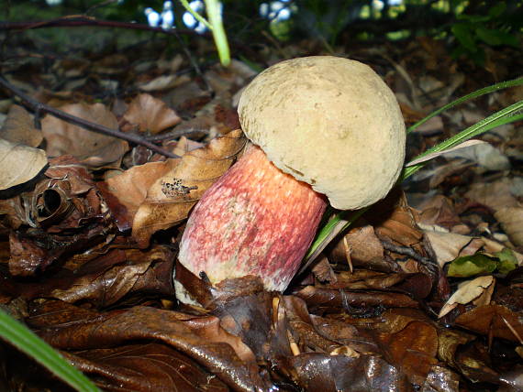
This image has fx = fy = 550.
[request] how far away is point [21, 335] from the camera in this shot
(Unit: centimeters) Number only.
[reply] 15.9
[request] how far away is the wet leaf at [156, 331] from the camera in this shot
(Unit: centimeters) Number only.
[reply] 23.1
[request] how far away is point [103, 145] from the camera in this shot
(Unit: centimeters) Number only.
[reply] 35.8
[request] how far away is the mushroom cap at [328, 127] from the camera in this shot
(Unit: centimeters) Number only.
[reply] 23.2
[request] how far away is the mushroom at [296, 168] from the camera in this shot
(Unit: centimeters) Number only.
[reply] 24.0
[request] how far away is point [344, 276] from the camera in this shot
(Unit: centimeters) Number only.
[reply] 31.4
